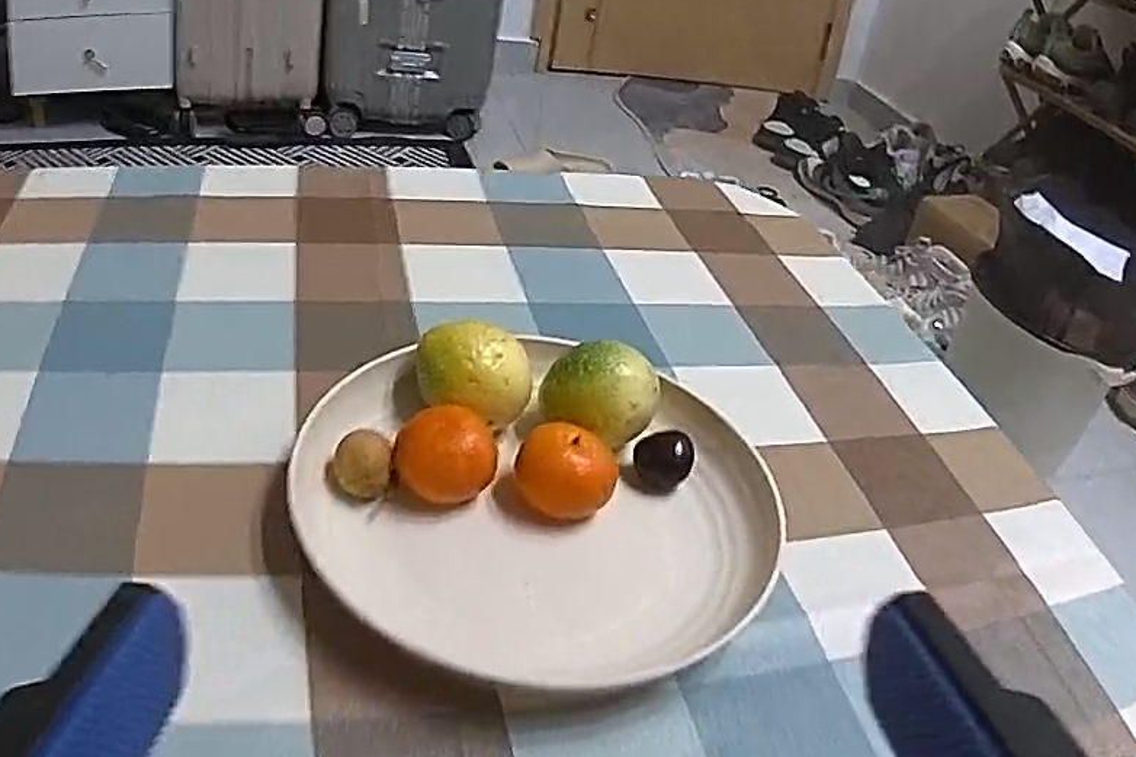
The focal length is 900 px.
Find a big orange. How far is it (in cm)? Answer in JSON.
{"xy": [448, 451], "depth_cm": 35.0}
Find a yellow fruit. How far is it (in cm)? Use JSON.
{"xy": [472, 366], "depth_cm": 37.9}
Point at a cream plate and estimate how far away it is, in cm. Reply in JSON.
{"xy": [634, 596], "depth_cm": 33.9}
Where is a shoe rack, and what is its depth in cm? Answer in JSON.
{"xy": [1053, 98], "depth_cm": 146.4}
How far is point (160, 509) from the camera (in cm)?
34.3
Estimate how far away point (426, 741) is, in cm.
27.7
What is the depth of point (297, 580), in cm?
32.6
